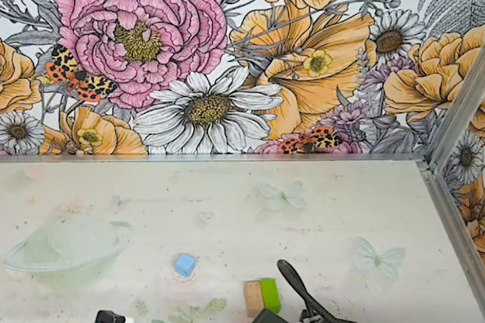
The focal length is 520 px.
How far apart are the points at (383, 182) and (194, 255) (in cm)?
50.5
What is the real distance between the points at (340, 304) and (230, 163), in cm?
43.2
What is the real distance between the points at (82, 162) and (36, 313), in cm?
41.3
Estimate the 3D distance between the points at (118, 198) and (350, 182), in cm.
54.4
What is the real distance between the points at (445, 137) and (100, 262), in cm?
84.9
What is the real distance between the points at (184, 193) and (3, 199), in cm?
41.2
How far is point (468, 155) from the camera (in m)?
1.16
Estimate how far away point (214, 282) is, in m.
1.02
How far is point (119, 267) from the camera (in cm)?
104.9
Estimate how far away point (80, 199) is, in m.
1.16
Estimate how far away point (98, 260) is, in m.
1.06
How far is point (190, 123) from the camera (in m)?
1.20
